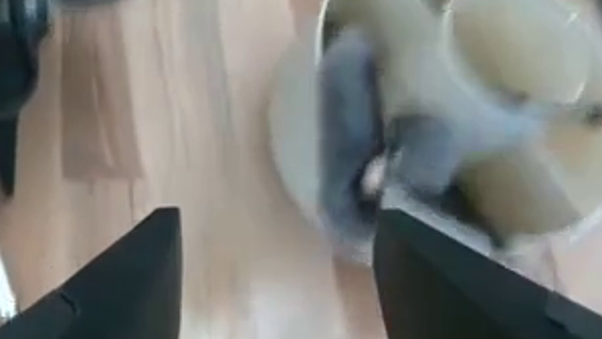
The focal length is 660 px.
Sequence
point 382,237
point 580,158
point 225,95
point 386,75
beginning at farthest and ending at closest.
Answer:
point 225,95
point 580,158
point 386,75
point 382,237

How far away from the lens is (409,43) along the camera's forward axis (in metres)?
0.26

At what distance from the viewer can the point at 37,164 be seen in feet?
0.97

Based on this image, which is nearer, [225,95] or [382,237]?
[382,237]

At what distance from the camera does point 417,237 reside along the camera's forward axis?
9.6cm

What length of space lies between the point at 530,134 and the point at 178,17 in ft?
0.61

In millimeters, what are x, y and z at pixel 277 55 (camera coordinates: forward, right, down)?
(362, -14, -64)

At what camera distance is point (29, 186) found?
0.29 m

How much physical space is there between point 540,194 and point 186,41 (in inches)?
7.40

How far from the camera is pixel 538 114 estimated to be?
10.47 inches

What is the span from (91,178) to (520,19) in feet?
0.66

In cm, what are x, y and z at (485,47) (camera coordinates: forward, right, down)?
(28.2, 7.6, -5.2)

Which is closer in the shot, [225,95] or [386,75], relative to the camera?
[386,75]

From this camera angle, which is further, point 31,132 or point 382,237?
point 31,132

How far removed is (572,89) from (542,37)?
0.02 meters

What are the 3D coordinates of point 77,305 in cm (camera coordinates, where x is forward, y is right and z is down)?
(6.9, -2.4, 1.5)

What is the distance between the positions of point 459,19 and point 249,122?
0.395 ft

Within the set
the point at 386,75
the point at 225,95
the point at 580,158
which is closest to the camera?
the point at 386,75

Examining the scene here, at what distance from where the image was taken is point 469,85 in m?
0.25

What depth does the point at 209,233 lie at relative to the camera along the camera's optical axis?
317mm

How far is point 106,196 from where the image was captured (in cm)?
30.4

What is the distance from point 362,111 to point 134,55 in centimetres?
16.1

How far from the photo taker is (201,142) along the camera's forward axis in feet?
1.08
